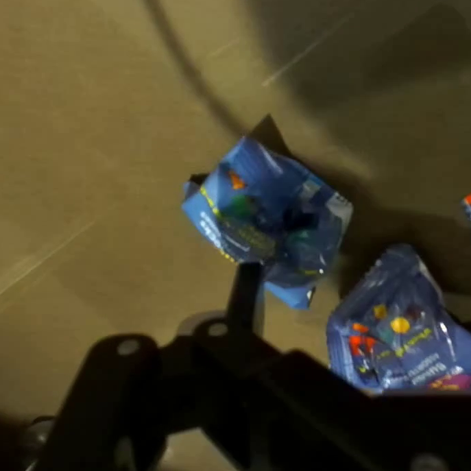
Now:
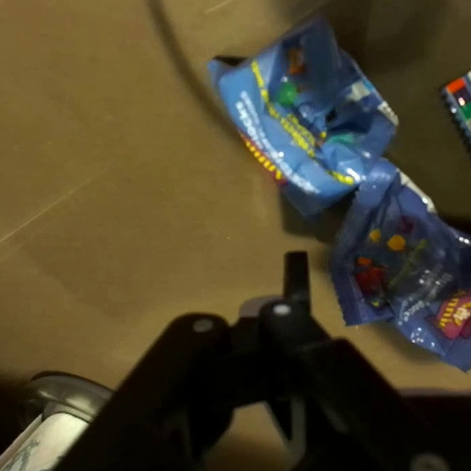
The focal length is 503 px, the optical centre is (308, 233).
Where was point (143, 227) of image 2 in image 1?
[126, 307]
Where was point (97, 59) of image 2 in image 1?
[81, 178]
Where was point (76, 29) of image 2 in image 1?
[63, 155]
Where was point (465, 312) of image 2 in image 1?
hidden
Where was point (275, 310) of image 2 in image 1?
on the gripper
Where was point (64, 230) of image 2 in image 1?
[59, 304]
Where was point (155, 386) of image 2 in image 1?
on the gripper
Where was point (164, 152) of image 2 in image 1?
[140, 251]
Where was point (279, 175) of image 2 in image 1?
moved
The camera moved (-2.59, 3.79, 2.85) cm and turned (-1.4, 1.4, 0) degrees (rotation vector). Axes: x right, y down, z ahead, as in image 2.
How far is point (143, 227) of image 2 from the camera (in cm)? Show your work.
Same point in image 1: (126, 307)
Lens distortion: small
With the camera's turn undone = (126, 307) rotated by (1.4, -1.4, 0) degrees = (113, 295)
Disparity in y = 295 - 227 = 68 px
Pixels from centre = 295 - 233 = 62 px
Depth = (focal length * move down - pixels from centre * move ahead) / disparity = (503 * 3.79 - 62 * 2.85) / 68 = (1906.37 - 176.7) / 68 = 1729.67 / 68 = 25.4 cm
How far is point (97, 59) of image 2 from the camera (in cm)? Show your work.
Same point in image 1: (81, 178)
Lens distortion: small
With the camera's turn undone = (81, 178) rotated by (1.4, -1.4, 0) degrees = (65, 165)
Disparity in y = 165 - 59 = 106 px
Pixels from centre = 165 - 233 = -68 px
Depth = (focal length * move down - pixels from centre * move ahead) / disparity = (503 * 3.79 - (-68) * 2.85) / 106 = (1906.37 - (-193.8)) / 106 = 2100.17 / 106 = 19.8 cm
